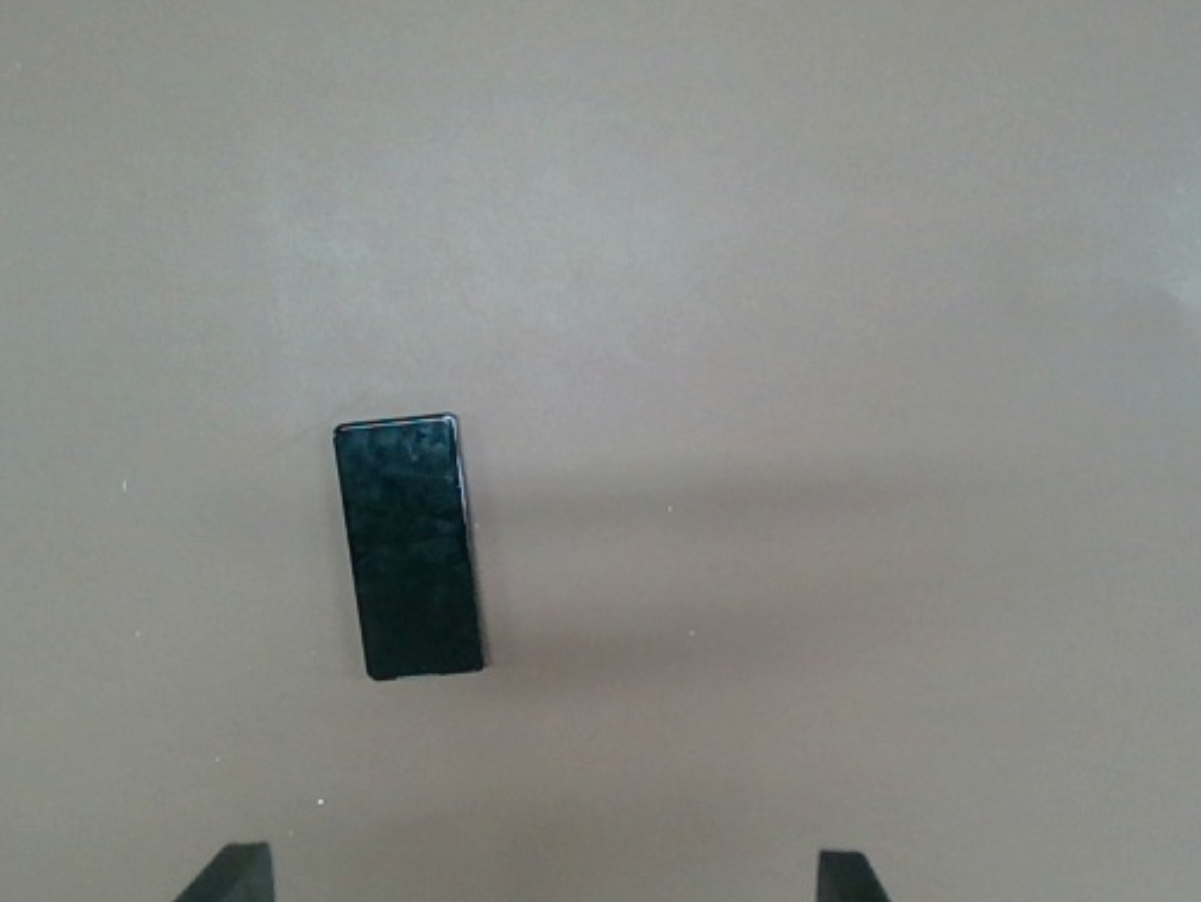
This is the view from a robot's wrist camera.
the black phone at x=400, y=462 length - 15.7cm.
the black phone at x=400, y=462 grip opening - 7.2cm.
